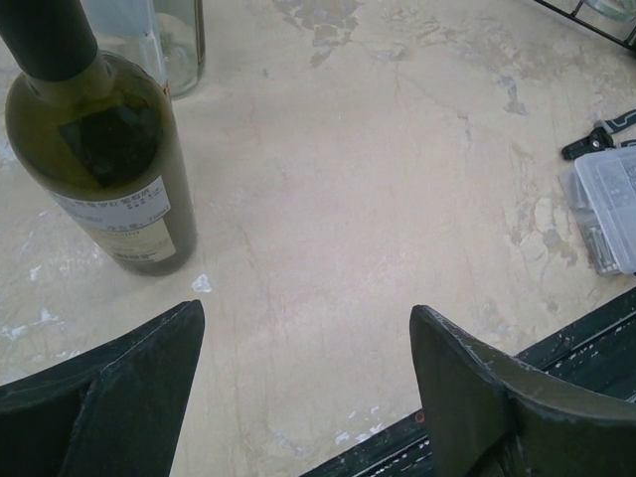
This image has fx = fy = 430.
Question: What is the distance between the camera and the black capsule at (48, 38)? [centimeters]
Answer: 14.2

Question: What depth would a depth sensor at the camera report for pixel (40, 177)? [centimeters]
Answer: 19.5

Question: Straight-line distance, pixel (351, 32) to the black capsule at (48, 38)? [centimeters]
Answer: 41.5

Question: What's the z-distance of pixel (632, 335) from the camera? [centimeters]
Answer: 44.7

